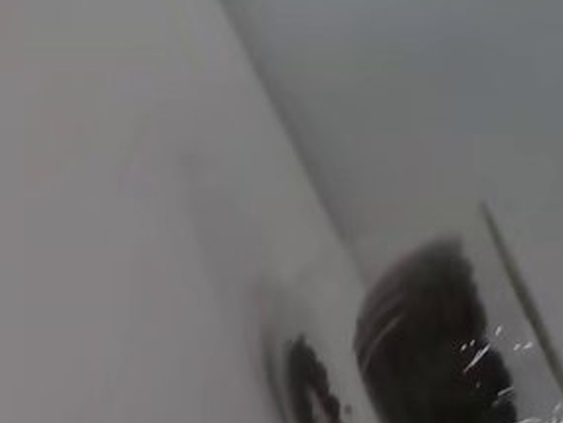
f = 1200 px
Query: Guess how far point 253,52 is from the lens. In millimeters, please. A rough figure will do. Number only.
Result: 586
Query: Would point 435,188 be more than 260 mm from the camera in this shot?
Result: yes
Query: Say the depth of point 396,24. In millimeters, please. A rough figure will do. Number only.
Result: 580
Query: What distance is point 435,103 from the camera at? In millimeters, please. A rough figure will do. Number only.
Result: 589
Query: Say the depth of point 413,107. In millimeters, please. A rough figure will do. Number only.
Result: 590
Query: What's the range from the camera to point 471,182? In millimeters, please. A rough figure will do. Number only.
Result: 598
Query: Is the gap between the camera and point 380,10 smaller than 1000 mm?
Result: yes
